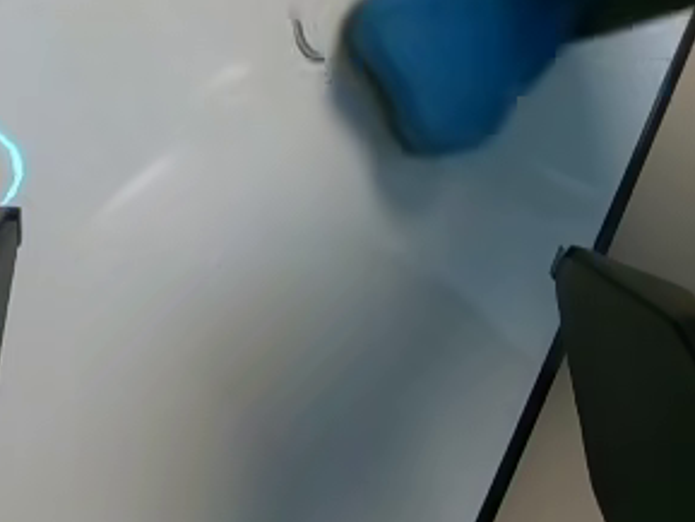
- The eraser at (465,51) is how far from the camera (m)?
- I'd estimate 0.206 m.
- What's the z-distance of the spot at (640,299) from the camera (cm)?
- Depth: 11.0 cm.
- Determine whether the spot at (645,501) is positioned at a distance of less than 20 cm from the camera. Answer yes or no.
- Yes
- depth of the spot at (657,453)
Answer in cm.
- The camera is 10.4 cm from the spot at (657,453).
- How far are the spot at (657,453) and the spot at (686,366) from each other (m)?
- ~0.010 m
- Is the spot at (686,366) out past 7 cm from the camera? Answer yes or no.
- Yes
